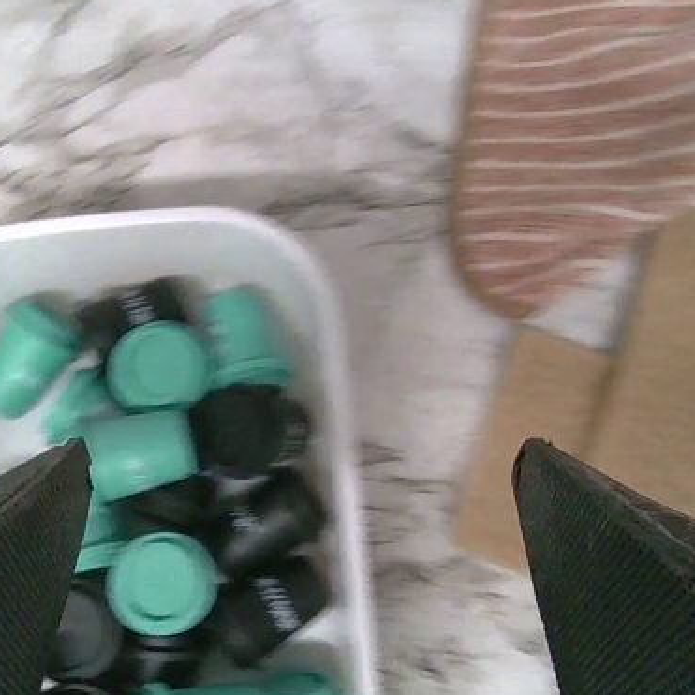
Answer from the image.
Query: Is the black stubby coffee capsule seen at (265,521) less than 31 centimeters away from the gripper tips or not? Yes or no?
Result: yes
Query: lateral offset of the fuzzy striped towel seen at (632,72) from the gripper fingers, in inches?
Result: That's 5.5 inches to the right.
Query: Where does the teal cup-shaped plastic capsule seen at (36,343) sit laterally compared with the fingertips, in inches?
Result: Maybe 4.1 inches to the left.
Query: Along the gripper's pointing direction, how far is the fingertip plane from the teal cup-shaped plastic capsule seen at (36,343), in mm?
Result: Estimated 115 millimeters.
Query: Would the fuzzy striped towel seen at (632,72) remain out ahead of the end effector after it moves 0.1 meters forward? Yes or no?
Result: yes
